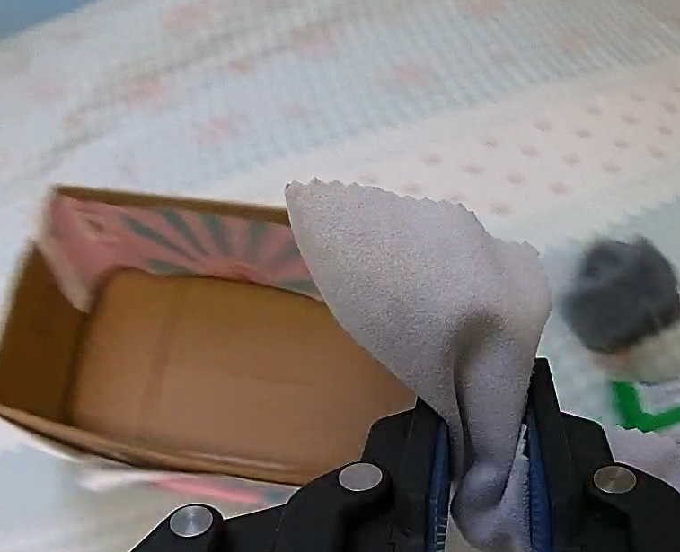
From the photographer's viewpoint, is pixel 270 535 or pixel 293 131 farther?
pixel 293 131

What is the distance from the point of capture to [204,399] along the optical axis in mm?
405

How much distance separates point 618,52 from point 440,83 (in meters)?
0.23

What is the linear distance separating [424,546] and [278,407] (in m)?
0.34

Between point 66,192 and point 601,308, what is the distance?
404mm

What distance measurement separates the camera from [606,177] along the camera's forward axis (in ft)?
1.54

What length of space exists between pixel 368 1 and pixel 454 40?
0.373ft

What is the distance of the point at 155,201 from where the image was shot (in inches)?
14.76

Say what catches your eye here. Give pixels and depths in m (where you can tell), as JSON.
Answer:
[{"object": "open cardboard box", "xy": [200, 349], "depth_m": 0.424}, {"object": "bed", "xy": [398, 44], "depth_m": 0.564}, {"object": "green wipes pack", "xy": [676, 403], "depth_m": 0.338}, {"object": "grey cloth", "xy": [434, 295]}]

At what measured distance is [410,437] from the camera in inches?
3.62

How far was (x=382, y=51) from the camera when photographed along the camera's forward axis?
56.0 centimetres

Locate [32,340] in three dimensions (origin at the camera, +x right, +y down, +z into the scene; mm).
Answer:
(-231, 49, 361)

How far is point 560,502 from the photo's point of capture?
72 mm

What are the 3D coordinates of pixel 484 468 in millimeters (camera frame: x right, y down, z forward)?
(28, 41, 107)

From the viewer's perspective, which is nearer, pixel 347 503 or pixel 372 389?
pixel 347 503

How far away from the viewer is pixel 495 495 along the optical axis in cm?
10.8

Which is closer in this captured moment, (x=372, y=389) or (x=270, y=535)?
(x=270, y=535)

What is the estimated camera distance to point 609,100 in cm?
51.2
